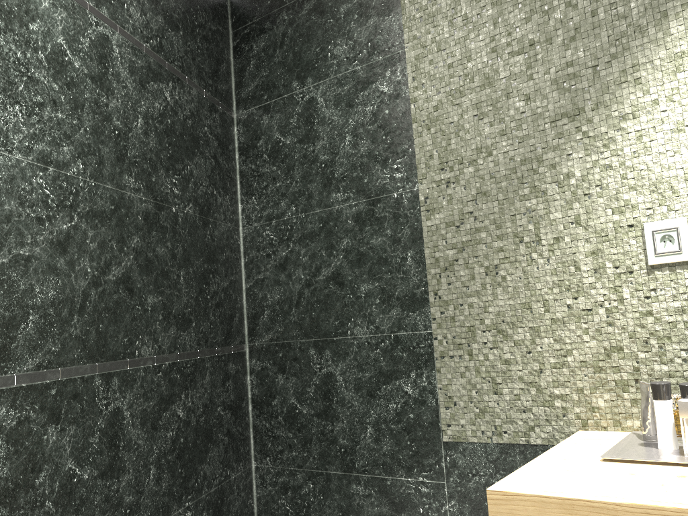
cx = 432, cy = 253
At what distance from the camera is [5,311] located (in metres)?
1.42

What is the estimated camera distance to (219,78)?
2.74m

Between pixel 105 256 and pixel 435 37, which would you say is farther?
pixel 435 37

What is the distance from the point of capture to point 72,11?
5.80 ft

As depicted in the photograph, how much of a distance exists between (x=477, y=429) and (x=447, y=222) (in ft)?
2.47

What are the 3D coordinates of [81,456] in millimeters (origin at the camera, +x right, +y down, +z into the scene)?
(-972, 563, 1628)

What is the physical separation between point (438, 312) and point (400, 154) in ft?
2.10

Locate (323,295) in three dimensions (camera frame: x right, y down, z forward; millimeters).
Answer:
(-463, 178, 2504)

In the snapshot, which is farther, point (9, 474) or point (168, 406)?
point (168, 406)

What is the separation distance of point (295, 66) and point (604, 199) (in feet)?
5.13

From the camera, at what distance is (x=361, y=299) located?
239cm

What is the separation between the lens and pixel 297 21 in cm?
266

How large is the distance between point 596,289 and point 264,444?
1686 mm

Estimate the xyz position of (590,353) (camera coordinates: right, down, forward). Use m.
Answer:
(0.50, 0.32, 1.87)

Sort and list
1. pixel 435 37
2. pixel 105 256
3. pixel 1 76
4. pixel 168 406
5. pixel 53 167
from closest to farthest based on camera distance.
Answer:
1. pixel 1 76
2. pixel 53 167
3. pixel 105 256
4. pixel 168 406
5. pixel 435 37

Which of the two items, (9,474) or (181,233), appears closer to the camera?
(9,474)

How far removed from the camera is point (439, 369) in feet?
7.13

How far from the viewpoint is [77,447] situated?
5.30ft

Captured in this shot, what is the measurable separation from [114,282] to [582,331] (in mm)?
1489

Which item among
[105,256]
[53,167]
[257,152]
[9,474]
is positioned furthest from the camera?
[257,152]

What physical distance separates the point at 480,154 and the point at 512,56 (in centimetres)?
36

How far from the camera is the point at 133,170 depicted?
6.56 feet

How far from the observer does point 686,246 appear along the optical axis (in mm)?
1717
